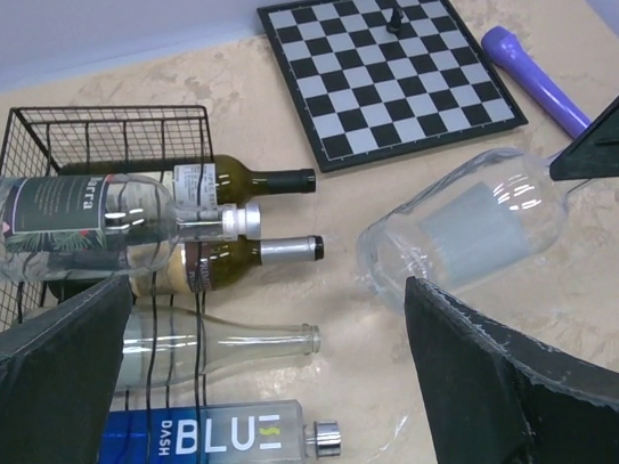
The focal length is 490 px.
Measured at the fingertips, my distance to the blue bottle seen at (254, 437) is 0.342 metres.
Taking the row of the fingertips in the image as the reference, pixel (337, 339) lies below it.
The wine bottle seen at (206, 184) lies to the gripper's left.
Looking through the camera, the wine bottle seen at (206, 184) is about 0.545 metres away.
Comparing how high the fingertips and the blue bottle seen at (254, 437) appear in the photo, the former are higher.
